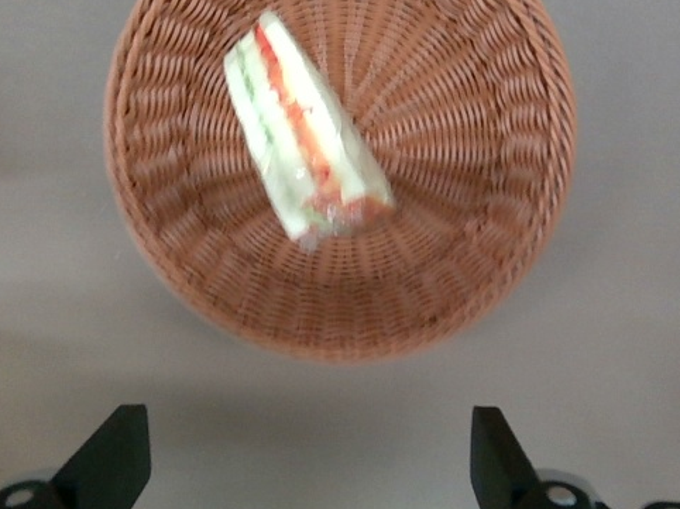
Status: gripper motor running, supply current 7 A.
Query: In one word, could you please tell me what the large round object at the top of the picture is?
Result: Basket
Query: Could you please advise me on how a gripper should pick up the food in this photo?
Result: Grip it gently across its narrow sides, using light pressure so the soft bread and filling aren't squashed.
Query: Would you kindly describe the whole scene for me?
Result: A round, reddish-brown wicker basket sits on a plain grey surface, with a wrapped sandwich lying inside it. Two black gripper fingers are visible at the bottom left and bottom right of the picture.
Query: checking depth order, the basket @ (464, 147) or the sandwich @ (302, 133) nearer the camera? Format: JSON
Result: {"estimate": "sandwich"}
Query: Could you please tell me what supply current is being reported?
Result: The reported supply current is 7 A.
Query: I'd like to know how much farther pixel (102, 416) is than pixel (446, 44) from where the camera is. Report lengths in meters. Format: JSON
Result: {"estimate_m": 0.124}
